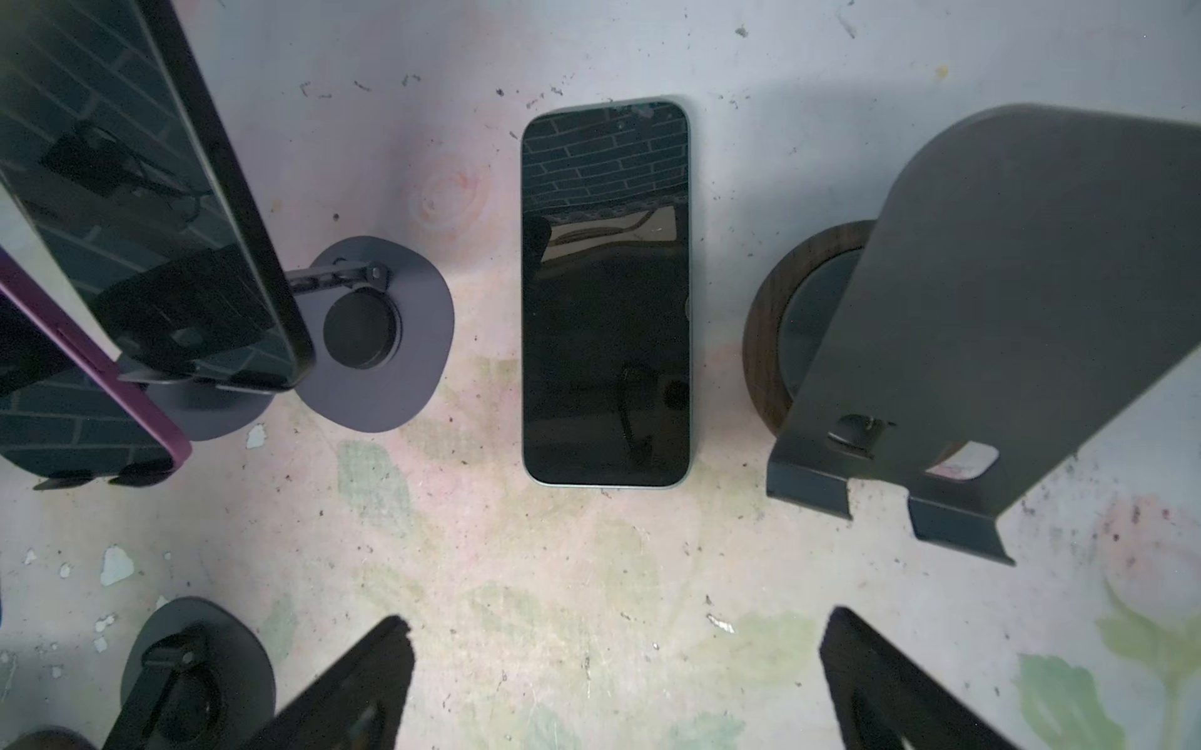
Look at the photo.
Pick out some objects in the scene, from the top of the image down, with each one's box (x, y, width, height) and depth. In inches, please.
black smartphone: [522, 101, 169, 386]; 6.9 in
gray metal tablet stand: [766, 106, 435, 458]; 3.4 in
gray metal tablet stand: [123, 236, 331, 205]; 7.5 in
gray metal tablet stand: [103, 597, 173, 153]; 7.7 in

